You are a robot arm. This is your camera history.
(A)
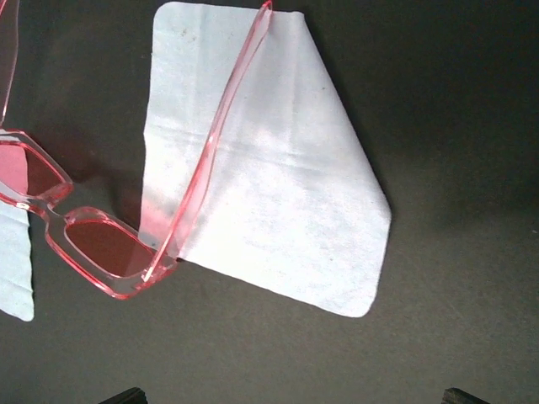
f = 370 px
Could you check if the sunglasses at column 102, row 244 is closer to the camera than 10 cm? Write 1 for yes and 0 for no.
0
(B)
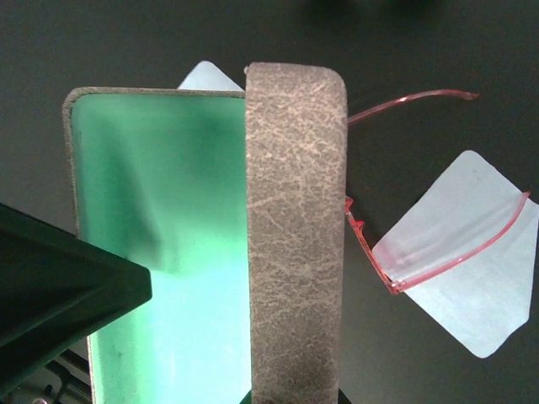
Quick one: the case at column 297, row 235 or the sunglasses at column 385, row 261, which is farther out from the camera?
The sunglasses
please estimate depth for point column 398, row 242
Around 32.0 cm
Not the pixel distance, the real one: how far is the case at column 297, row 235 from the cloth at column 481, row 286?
Around 30.6 cm
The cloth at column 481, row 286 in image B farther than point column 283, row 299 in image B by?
Around 23.5 cm
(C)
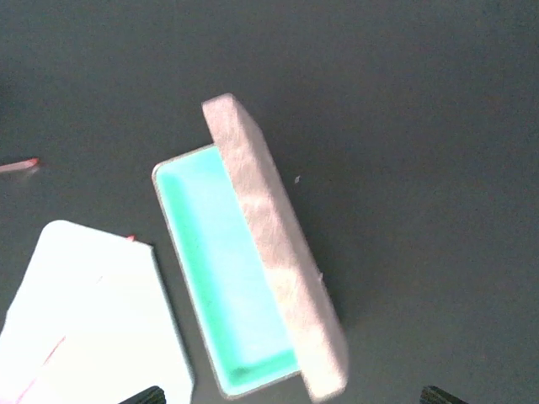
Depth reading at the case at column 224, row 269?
Around 24.8 cm
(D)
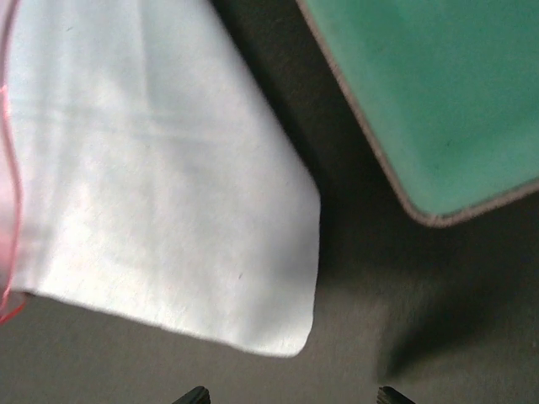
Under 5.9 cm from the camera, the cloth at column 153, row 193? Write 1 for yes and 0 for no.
0
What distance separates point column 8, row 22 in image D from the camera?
Around 11.4 cm
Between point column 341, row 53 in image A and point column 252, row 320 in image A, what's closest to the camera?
Point column 341, row 53 in image A
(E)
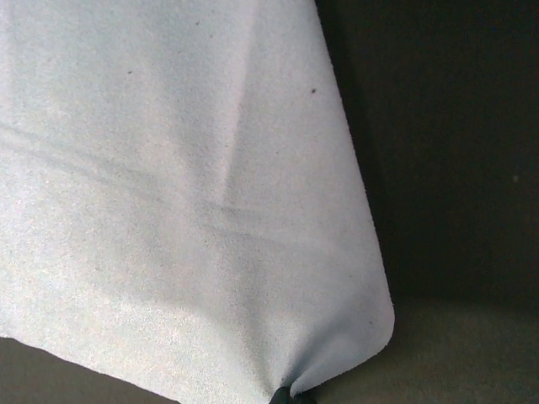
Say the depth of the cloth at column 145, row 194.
Around 9.4 cm
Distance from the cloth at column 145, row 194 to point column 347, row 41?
Around 6.0 cm
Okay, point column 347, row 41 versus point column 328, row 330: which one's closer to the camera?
Point column 347, row 41
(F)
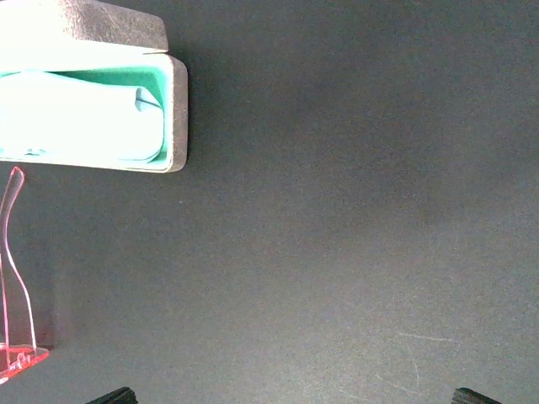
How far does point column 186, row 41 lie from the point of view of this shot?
Around 21.6 cm
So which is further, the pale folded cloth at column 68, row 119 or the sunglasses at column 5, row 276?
The sunglasses
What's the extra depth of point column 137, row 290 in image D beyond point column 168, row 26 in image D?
Around 3.0 cm
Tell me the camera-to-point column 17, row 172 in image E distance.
Around 10.6 cm
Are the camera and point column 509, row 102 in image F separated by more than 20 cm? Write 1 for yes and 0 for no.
0
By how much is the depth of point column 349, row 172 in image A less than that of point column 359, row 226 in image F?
2.6 cm
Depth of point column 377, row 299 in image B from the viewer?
Around 32.3 cm
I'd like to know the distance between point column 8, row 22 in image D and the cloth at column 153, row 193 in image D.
Around 6.8 cm
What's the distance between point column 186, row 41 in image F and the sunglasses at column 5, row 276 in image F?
Around 24.5 cm
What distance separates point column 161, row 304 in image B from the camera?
Around 14.5 cm
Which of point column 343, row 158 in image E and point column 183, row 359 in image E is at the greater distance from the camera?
Point column 183, row 359 in image E
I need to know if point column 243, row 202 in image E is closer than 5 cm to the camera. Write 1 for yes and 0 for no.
0
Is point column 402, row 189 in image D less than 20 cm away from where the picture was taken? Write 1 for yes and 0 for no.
1
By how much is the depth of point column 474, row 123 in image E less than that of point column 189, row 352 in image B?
7.9 cm
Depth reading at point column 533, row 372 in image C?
Around 23.5 cm
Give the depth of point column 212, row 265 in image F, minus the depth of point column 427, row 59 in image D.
14.3 cm
